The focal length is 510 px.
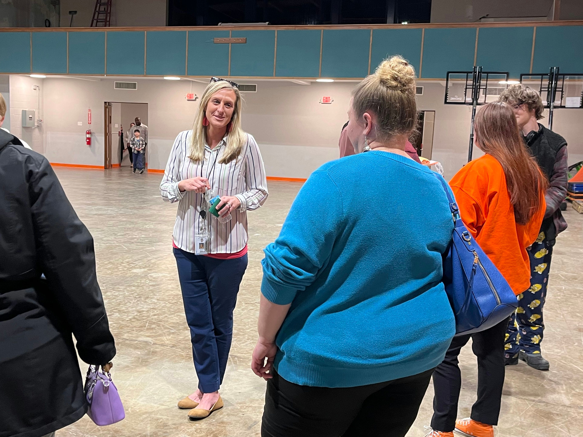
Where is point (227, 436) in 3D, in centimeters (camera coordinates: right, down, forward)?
(-31, 105, 248)

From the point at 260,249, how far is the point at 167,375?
347 cm

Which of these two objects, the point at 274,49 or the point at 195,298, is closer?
the point at 195,298

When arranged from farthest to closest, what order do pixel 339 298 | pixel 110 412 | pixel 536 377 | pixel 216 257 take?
pixel 536 377 → pixel 216 257 → pixel 110 412 → pixel 339 298

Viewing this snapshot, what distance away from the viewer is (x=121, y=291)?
15.3ft

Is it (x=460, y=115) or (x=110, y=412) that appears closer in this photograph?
(x=110, y=412)

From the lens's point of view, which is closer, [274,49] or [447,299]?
[447,299]

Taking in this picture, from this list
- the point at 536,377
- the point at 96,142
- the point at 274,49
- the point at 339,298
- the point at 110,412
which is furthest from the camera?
the point at 96,142

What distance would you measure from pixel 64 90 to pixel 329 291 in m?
19.4

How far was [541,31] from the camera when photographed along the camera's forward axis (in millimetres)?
13117

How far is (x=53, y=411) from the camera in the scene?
138 cm

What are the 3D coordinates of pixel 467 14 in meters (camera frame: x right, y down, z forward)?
(5.57, -6.49, 16.27)

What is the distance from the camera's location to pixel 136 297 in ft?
14.9

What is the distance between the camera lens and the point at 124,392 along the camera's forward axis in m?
2.89

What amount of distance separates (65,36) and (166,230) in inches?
472

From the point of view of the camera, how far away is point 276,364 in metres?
1.39

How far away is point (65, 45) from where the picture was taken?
16469mm

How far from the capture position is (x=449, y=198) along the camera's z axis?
1.51 m

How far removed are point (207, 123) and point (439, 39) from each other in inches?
500

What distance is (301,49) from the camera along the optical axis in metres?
14.8

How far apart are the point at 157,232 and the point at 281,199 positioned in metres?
4.69

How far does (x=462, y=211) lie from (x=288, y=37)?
44.8ft

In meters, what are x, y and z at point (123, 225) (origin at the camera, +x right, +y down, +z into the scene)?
(-2.55, 0.11, 7.77)
